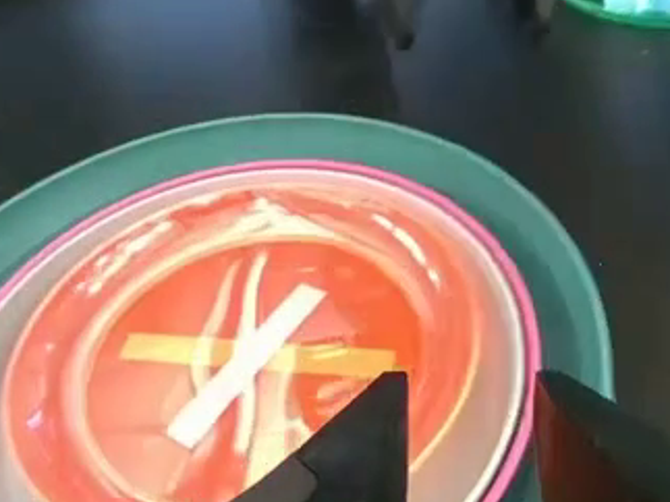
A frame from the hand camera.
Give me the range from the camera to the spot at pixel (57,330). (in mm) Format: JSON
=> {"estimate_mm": 253}
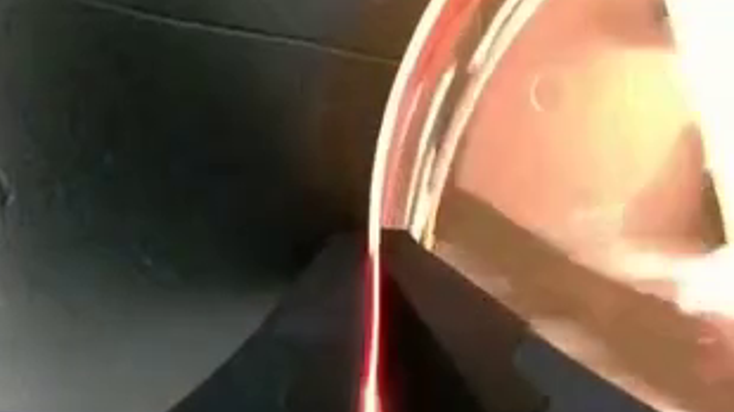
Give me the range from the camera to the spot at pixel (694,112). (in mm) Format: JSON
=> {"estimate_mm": 118}
